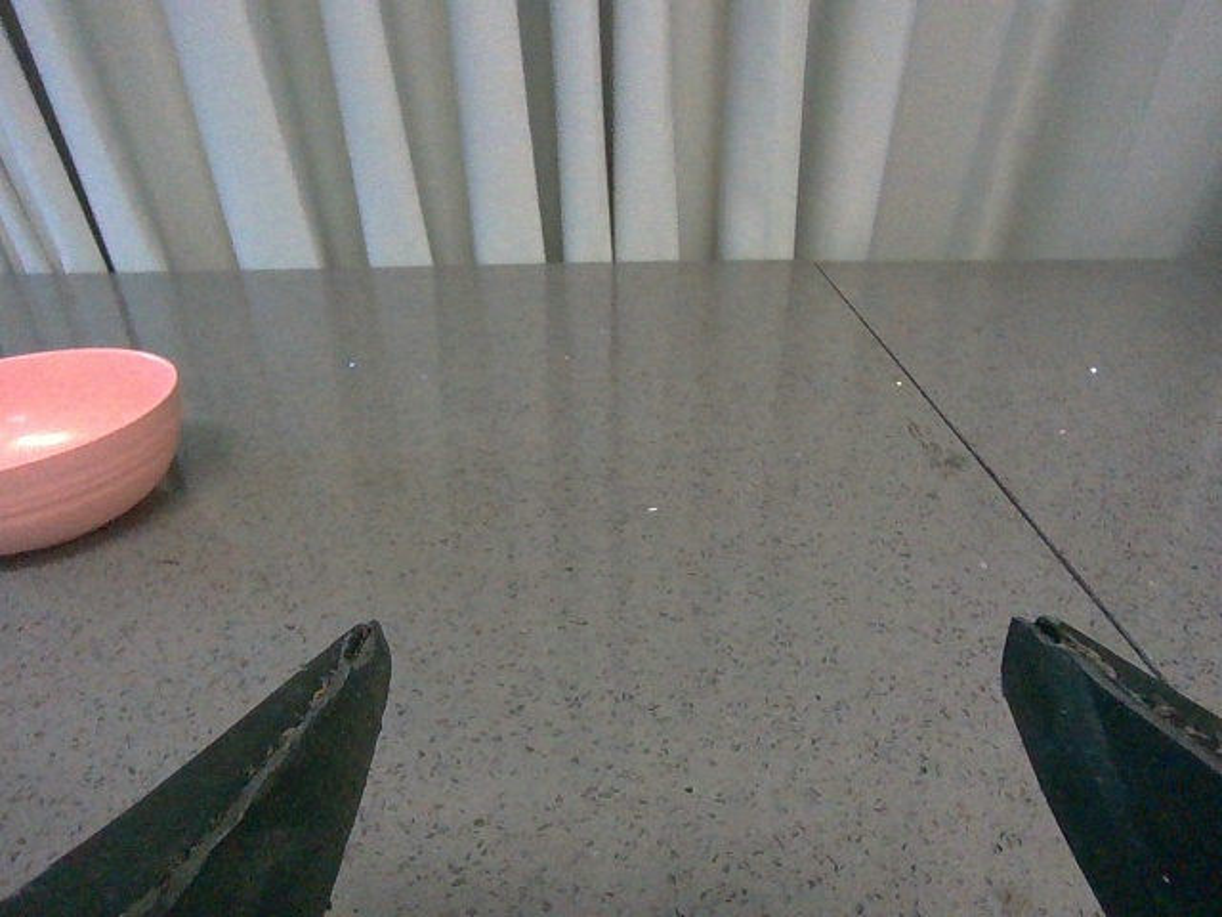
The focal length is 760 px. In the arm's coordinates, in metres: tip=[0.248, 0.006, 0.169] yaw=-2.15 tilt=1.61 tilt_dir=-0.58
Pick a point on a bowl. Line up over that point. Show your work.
Bowl: pixel (90, 415)
Spot straight below the gripper: below the image
Offset right in the image ≈ -0.280 m
Offset up in the image ≈ 0.278 m
Image right, in the arm's axes = (cos(yaw), sin(yaw)) = (cos(-2.15), sin(-2.15)) = (-0.547, -0.837)
Image up, in the arm's axes = (-sin(yaw), cos(yaw)) = (0.837, -0.547)
Move = offset right * image right + offset up * image up = -0.280 * (-0.547, -0.837) + 0.278 * (0.837, -0.547) = (0.386, 0.082) m
New position = tip + move = (0.248, 0.006) + (0.386, 0.082) = (0.634, 0.088) m
Length of the move = sqrt(0.386^2 + 0.082^2) = 0.395 m
Already lined up (within 0.02 m)? 0.395 >= 0.02, so no
